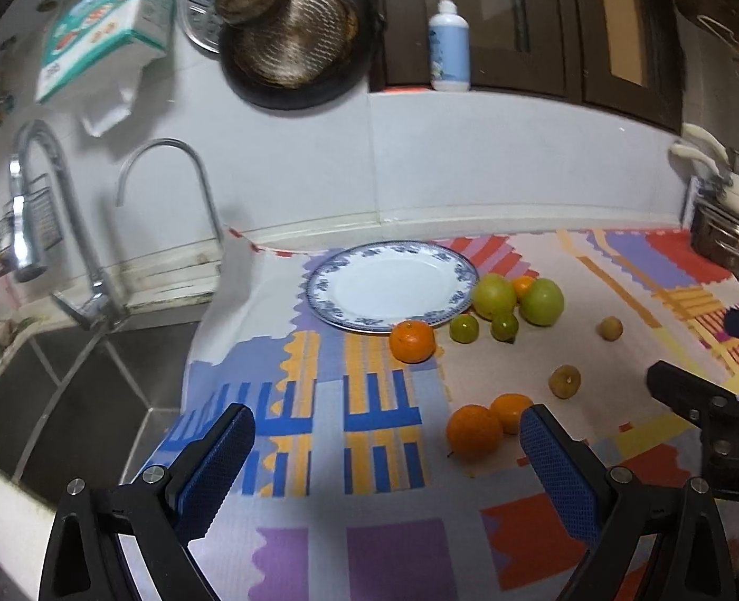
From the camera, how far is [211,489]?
71 millimetres

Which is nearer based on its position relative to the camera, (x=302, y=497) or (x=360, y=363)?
(x=302, y=497)

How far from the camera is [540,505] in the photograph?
0.160 meters

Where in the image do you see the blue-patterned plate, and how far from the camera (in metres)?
(327,293), 0.401 metres

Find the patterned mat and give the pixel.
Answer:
(390,562)

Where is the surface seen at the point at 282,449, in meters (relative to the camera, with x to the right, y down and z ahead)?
(-0.069, 0.114, 0.227)

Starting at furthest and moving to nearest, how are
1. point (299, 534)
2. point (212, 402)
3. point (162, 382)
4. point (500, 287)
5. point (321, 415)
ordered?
point (162, 382) > point (500, 287) > point (212, 402) > point (321, 415) > point (299, 534)

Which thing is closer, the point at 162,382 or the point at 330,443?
the point at 330,443

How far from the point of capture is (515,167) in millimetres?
453

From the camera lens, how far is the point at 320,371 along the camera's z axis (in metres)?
0.299

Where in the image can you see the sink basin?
(74, 405)

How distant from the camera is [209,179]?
442 mm

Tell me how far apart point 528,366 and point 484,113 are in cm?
36.9

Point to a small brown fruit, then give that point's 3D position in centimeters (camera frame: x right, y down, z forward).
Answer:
(565,381), at (15.9, 6.5, 22.5)

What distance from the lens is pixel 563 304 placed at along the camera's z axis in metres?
0.298

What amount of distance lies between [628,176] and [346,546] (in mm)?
713

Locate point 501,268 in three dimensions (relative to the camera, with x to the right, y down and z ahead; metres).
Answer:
(0.185, -0.046, 0.430)

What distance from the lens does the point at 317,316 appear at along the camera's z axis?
37.4 centimetres

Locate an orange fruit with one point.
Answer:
(523, 285)

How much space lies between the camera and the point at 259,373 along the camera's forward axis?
0.302 metres

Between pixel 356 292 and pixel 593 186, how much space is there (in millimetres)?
471

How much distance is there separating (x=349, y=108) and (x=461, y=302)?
0.309 meters
